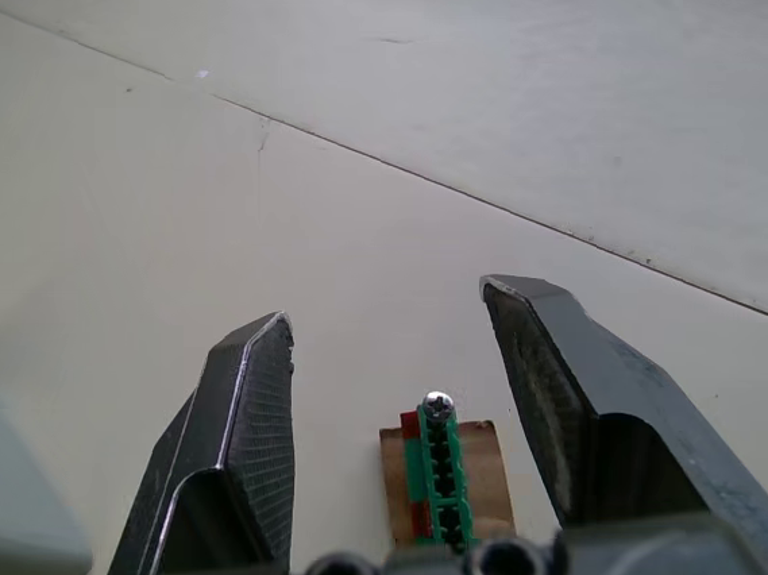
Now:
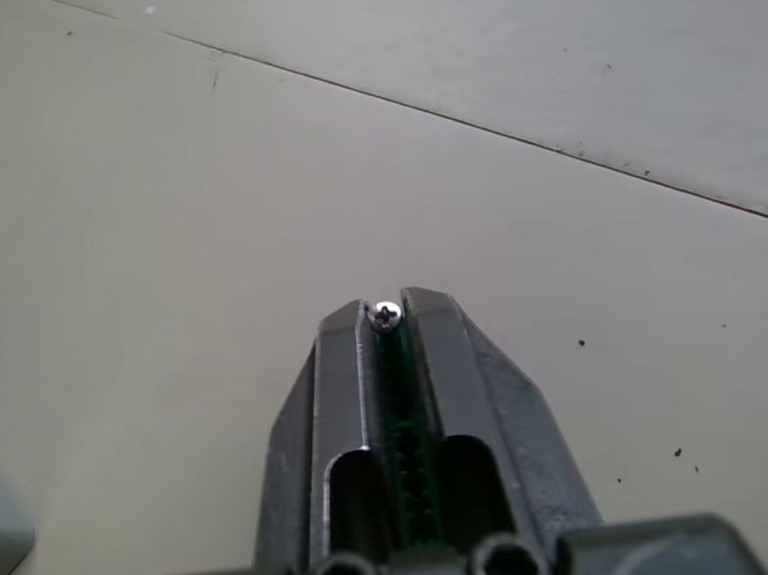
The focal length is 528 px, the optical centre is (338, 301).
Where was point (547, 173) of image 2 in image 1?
[559, 256]
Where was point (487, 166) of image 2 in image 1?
[506, 246]
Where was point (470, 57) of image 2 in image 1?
[494, 139]
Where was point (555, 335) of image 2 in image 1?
hidden
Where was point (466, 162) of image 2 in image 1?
[486, 241]
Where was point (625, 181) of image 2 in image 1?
[629, 268]
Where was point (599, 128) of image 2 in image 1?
[609, 216]
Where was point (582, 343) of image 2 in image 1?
hidden
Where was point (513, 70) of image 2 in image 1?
[533, 154]
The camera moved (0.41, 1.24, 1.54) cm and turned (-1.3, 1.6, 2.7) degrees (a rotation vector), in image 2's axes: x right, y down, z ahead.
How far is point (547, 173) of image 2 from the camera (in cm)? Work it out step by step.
Match in image 1: (559, 256)
Lens distortion: small
With the camera's turn undone = (559, 256) rotated by (1.3, -1.6, -2.7) degrees = (540, 235)
Parallax in y = 235 - 173 = 62 px
Pixels from centre = 235 - 301 = -66 px
Depth = (focal length · move down - pixels from centre · move ahead) / parallax = (528 · 1.24 - (-66) · 1.54) / 62 = (654.72 - (-101.64)) / 62 = 756.36 / 62 = 12.2 cm
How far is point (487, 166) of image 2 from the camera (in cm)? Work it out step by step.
Match in image 1: (506, 246)
Lens distortion: small
With the camera's turn undone = (506, 246) rotated by (1.3, -1.6, -2.7) degrees = (487, 227)
Parallax in y = 227 - 166 = 61 px
Pixels from centre = 227 - 301 = -74 px
Depth = (focal length · move down - pixels from centre · move ahead) / parallax = (528 · 1.24 - (-74) · 1.54) / 61 = (654.72 - (-113.96)) / 61 = 768.68 / 61 = 12.6 cm
